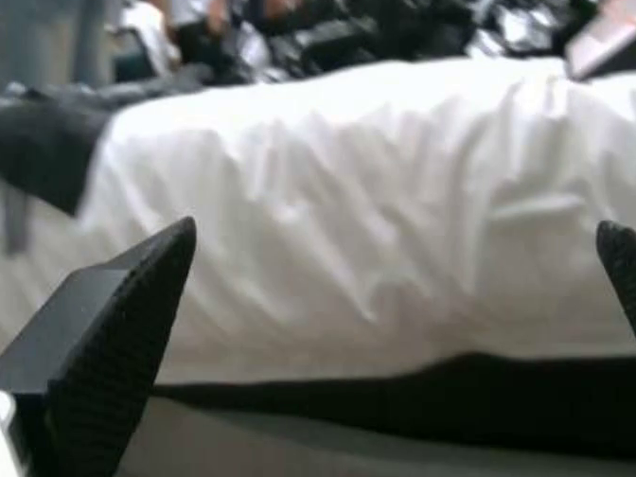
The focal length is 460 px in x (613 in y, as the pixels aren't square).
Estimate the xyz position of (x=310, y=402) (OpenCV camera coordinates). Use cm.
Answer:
(-0.6, 15.3, 58.8)

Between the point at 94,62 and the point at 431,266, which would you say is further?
the point at 94,62

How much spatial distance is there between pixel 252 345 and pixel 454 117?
28.5cm

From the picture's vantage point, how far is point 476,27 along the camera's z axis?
2.908 feet

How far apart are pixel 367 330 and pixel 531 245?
0.542 ft

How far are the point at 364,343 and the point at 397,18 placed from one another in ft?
2.099

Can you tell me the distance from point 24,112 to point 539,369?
2.115ft

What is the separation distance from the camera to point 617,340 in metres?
0.357

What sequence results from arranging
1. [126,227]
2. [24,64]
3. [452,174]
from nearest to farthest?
1. [452,174]
2. [126,227]
3. [24,64]

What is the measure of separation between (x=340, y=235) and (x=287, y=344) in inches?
4.69

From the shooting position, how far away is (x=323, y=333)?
0.471 metres

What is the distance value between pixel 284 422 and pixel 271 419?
2.1 cm

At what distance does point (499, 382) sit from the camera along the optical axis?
0.453m

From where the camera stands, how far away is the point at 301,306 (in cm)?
46.8

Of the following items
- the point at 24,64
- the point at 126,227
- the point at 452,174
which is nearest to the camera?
the point at 452,174

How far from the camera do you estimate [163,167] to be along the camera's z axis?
0.507 metres

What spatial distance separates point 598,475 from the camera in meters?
0.433

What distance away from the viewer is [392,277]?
1.375ft

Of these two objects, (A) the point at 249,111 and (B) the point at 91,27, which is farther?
(B) the point at 91,27

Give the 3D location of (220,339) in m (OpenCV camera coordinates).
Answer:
(-0.105, 0.083, 0.531)

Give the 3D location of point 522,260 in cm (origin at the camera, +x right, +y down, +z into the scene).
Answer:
(16.6, 1.3, 36.3)

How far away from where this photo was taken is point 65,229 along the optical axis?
1.929 feet
